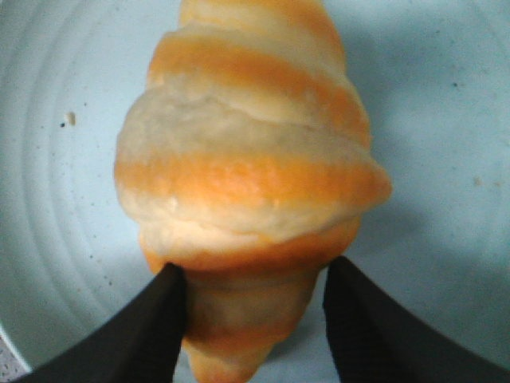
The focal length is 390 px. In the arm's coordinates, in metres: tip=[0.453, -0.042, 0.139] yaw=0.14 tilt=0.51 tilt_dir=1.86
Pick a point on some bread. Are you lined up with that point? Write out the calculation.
Bread: pixel (249, 177)
Spot straight below the gripper: (260, 289)
Gap right in the image ≈ 0.001 m
Gap up in the image ≈ 0.029 m
Image right, in the arm's axes = (cos(yaw), sin(yaw)) = (cos(0.14), sin(0.14)) = (0.990, 0.140)
Image up, in the arm's axes = (-sin(yaw), cos(yaw)) = (-0.140, 0.990)
Move = gap right × image right + gap up × image up = 0.001 × (0.990, 0.140) + 0.029 × (-0.140, 0.990) = (-0.003, 0.029) m
New position = tip + move = (0.453, -0.042) + (-0.003, 0.029) = (0.450, -0.013) m
Distance to move = √((-0.003)² + 0.029²) = 0.029 m
Lined up (within 0.02 m)? 0.029 ≥ 0.02, so no
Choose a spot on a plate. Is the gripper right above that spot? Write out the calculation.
Plate: pixel (429, 61)
Spot straight below the gripper: (260, 289)
Gap right in the image ≈ 0.063 m
Gap up in the image ≈ 0.078 m
Image right, in the arm's axes = (cos(yaw), sin(yaw)) = (cos(0.14), sin(0.14)) = (0.990, 0.140)
Image up, in the arm's axes = (-sin(yaw), cos(yaw)) = (-0.140, 0.990)
Move = gap right × image right + gap up × image up = 0.063 × (0.990, 0.140) + 0.078 × (-0.140, 0.990) = (0.051, 0.086) m
New position = tip + move = (0.453, -0.042) + (0.051, 0.086) = (0.504, 0.044) m
Distance to move = √(0.051² + 0.086²) = 0.100 m
Lined up (within 0.02 m)? 0.100 ≥ 0.02, so no
